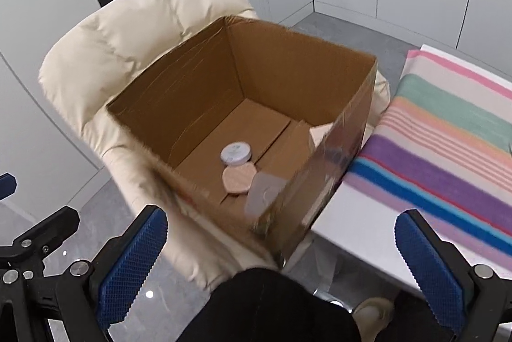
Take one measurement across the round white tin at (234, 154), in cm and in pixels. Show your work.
Actual span: about 5.8 cm
Endpoints: (221, 158), (250, 150)
Span in pixels = sqrt((250 - 221)^2 + (158 - 150)^2) = 30 px
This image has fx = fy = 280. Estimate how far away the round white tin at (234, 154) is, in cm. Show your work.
Depth = focal length * actual span / span in pixels = 280 * 5.8 / 30 = 54.1 cm
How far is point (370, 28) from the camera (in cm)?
146.4
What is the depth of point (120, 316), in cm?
6.6
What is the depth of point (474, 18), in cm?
98.0
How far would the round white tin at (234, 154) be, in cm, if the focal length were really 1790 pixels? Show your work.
Depth = focal length * actual span / span in pixels = 1790 * 5.8 / 30 = 346.1 cm
